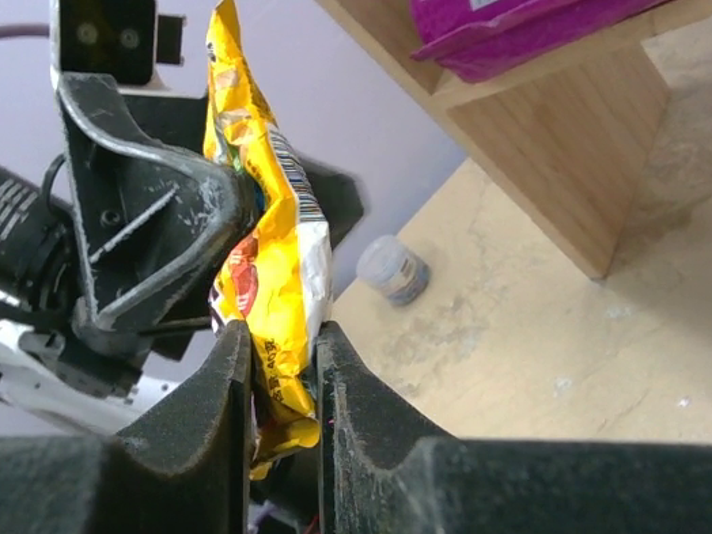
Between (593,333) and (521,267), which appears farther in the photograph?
(521,267)

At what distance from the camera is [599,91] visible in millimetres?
485

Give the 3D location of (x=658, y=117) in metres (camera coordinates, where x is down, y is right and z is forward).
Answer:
(-0.128, 0.257, 0.535)

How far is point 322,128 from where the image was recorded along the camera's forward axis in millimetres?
696

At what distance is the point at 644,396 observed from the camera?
40.4cm

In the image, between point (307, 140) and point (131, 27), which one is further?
point (307, 140)

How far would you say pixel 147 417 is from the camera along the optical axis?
3.27 inches

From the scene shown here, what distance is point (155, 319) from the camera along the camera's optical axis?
0.188 meters

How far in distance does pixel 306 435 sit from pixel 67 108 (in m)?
0.155

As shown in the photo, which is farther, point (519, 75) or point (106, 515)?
point (519, 75)

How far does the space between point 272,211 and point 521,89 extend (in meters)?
0.339

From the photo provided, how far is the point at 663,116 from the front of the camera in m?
0.537

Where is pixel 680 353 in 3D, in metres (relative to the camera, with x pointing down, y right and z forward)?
(0.057, 0.209, 0.404)

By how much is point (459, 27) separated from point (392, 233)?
49.1 centimetres

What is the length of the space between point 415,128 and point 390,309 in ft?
0.738

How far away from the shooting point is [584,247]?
18.43 inches

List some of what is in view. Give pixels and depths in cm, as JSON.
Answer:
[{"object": "small jar", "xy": [389, 268], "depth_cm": 62.2}]

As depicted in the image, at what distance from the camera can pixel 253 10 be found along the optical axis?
0.625 m
